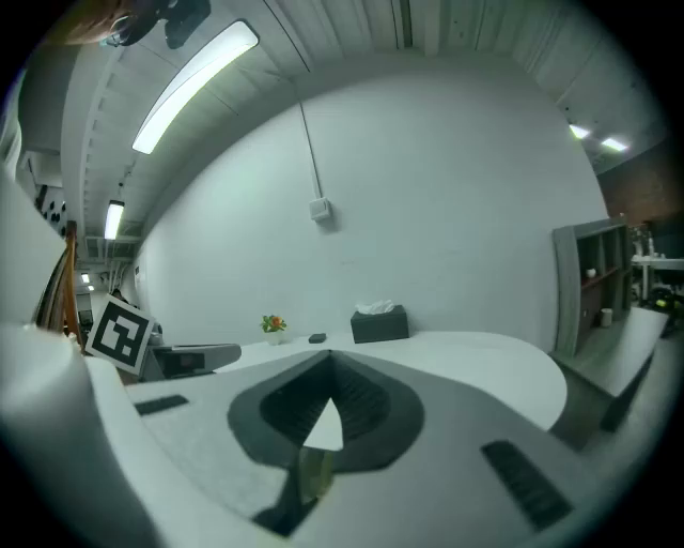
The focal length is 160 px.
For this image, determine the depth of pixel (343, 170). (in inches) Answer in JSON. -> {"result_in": 27.1}
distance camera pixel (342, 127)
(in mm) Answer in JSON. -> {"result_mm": 675}
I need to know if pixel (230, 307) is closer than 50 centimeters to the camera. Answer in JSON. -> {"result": false}
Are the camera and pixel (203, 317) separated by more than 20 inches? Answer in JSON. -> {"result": true}
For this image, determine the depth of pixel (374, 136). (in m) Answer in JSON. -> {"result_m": 0.635}
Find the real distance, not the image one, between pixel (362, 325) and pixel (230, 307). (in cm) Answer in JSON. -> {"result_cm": 86.0}
